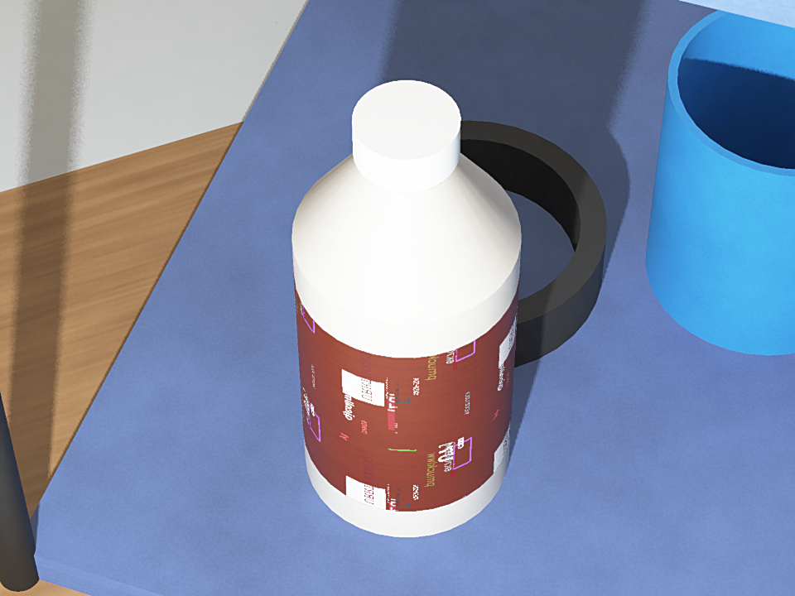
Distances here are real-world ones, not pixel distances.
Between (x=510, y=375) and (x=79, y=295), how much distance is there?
0.609ft

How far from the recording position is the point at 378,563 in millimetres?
745

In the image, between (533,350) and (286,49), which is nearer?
(533,350)

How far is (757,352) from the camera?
79.5 centimetres

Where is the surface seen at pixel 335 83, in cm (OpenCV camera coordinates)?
(-2.3, -8.0, 87.6)

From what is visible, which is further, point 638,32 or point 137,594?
point 638,32

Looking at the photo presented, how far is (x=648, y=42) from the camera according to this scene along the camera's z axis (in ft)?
2.914

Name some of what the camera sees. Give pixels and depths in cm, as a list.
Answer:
- bottle (407, 320): 66.3 cm

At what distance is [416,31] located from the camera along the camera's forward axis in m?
0.893

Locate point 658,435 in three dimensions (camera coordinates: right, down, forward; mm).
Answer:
(86, 46, 775)

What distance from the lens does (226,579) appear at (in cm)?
74.1

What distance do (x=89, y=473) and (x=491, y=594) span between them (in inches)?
5.44

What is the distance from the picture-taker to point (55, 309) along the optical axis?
828 millimetres

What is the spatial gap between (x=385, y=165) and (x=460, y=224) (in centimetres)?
3.3

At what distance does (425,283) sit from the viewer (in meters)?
0.660

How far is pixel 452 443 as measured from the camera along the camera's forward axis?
715 millimetres

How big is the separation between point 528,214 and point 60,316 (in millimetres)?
169

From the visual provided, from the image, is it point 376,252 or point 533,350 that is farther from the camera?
point 533,350
